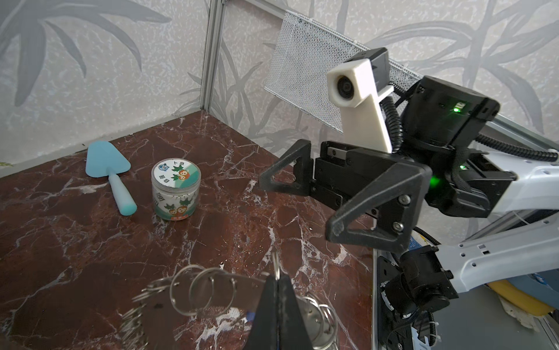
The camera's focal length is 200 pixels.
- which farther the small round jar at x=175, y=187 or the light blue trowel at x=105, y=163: the light blue trowel
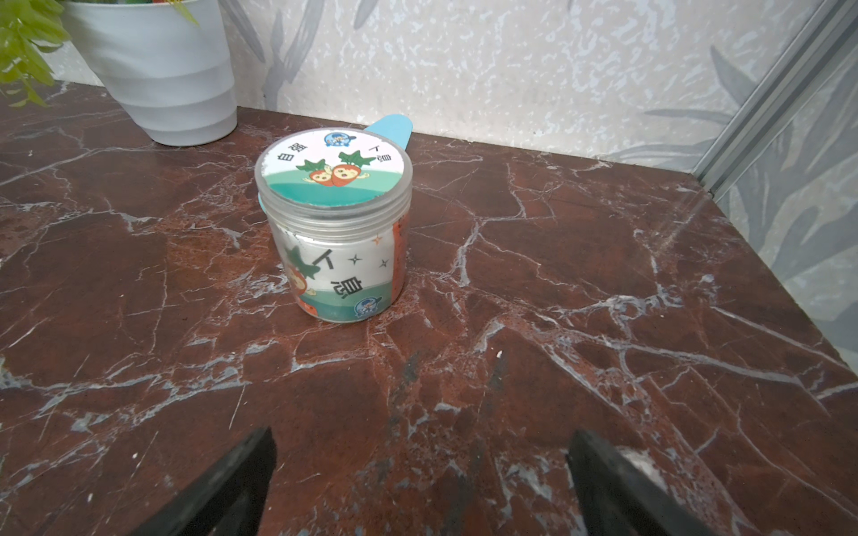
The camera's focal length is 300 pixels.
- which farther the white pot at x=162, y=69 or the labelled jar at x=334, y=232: the white pot
